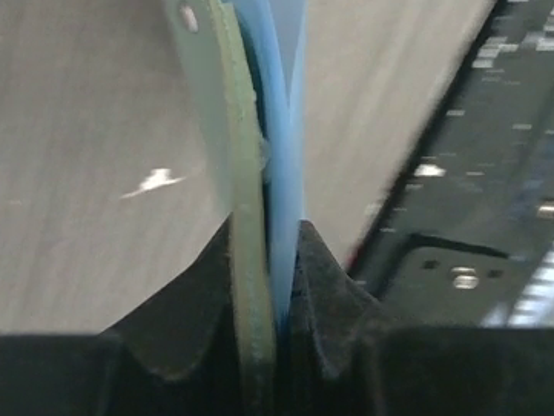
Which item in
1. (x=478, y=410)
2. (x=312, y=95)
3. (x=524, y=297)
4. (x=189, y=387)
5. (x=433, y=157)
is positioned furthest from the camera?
(x=524, y=297)

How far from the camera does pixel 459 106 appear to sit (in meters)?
0.276

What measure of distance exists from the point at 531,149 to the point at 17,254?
8.85 inches

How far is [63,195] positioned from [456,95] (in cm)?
16.2

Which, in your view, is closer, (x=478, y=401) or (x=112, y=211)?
(x=478, y=401)

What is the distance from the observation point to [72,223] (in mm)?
258

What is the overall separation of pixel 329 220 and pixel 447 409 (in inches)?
10.28

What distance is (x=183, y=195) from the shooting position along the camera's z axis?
0.868 feet

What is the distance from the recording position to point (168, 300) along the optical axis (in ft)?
0.315

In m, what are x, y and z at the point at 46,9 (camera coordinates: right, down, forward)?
(-0.073, -0.063, 0.206)

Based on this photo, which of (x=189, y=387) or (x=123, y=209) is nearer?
(x=189, y=387)

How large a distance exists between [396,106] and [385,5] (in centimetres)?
4.5

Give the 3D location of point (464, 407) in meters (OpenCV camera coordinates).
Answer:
(0.009, 0.010, 0.033)

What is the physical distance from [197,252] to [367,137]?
8.7 centimetres

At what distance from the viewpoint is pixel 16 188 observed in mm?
242

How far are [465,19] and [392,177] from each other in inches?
2.93

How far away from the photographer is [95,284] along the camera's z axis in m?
0.279

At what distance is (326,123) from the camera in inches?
10.35

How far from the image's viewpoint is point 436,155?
0.288 meters

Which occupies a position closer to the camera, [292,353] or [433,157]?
[292,353]

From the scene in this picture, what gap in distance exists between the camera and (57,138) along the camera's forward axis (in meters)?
0.235

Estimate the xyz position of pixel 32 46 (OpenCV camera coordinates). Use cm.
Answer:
(-8.0, -5.3, 21.2)

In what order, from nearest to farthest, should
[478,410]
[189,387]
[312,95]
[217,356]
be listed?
[478,410] < [189,387] < [217,356] < [312,95]
